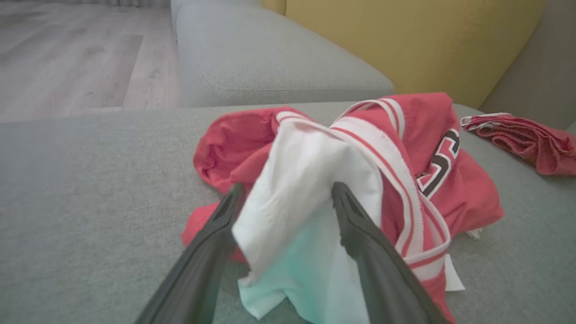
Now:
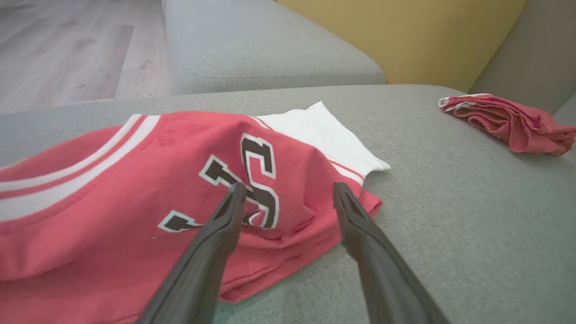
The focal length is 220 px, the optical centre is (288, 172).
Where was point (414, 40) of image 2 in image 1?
[427, 58]
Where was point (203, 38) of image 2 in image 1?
[218, 50]
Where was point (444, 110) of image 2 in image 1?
[467, 129]
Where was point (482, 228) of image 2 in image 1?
[526, 257]
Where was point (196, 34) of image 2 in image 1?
[211, 47]
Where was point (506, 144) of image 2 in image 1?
[533, 165]
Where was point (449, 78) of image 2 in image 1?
[461, 96]
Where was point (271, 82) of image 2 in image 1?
[287, 96]
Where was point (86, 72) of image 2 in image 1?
[95, 80]
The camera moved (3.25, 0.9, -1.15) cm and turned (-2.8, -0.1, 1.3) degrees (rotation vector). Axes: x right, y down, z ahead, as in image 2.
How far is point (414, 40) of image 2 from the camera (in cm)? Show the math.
In image 1: (427, 58)
Lens distortion: small
Corrected for the turn = (427, 58) rotated by (2.8, 0.1, -1.3) degrees = (429, 41)
Parallax in x = 429 - 414 = 15 px
Pixels from centre = 429 - 288 = 141 px
Depth = (focal length * move right - pixels from centre * move ahead) / parallax = (220 * 3.25 - 141 * (-1.15)) / 15 = (715 - (-162.15)) / 15 = 877.15 / 15 = 58.5 cm
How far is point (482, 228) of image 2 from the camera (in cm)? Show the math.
In image 1: (526, 257)
Lens distortion: too large to triangulate
Depth: about 19.1 cm
